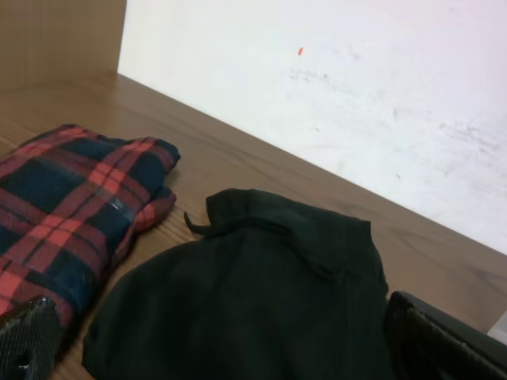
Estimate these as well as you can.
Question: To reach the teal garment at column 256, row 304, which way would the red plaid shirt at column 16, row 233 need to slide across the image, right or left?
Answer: right

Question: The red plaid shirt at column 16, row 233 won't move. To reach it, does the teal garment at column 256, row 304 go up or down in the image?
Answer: up

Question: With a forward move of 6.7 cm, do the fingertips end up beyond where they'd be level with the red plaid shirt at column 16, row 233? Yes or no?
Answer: no

